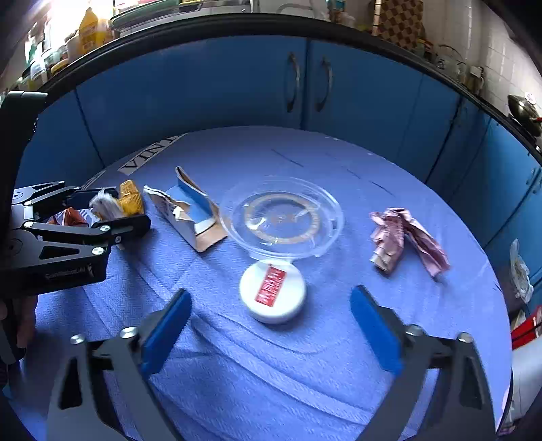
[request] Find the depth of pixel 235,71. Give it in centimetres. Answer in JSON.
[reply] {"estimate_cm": 24.0}
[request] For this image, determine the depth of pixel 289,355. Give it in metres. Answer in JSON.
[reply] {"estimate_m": 0.102}
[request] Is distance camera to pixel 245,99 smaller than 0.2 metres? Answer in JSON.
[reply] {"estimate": false}
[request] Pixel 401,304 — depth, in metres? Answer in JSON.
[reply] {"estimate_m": 0.118}
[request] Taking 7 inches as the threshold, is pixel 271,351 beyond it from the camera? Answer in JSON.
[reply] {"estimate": false}
